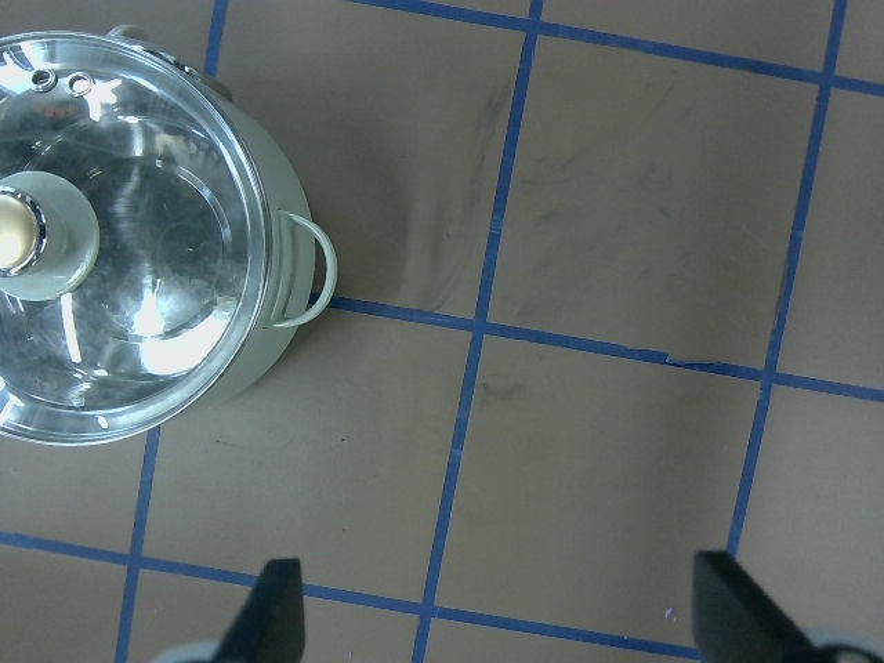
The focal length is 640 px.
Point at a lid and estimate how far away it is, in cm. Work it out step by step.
Pixel: (152, 275)
Edge pixels: (133, 44), (133, 433)
Size in the image = 433 - 44 = 389 px
True size ~ 22.6 cm
Depth = focal length * true size / size in the image = 640 * 22.6 / 389 = 37.2 cm
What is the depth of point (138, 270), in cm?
38.2
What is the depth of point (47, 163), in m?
0.389
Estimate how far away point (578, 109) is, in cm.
49.8
